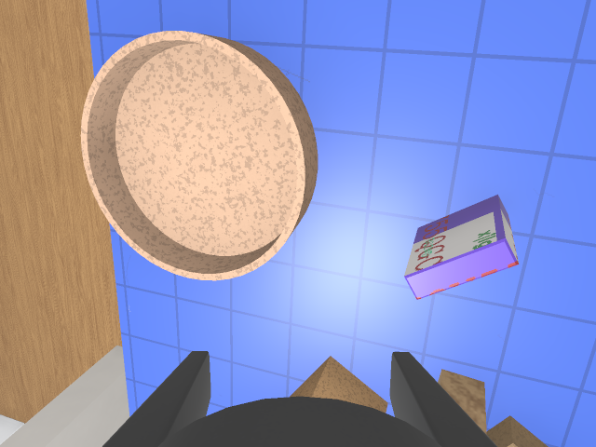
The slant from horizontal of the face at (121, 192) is 86°.
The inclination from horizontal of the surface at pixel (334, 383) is 90°.
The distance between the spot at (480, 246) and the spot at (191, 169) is 14.9 cm.
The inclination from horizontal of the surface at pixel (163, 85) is 0°.
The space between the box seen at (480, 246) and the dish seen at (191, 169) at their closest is 5.1 cm.
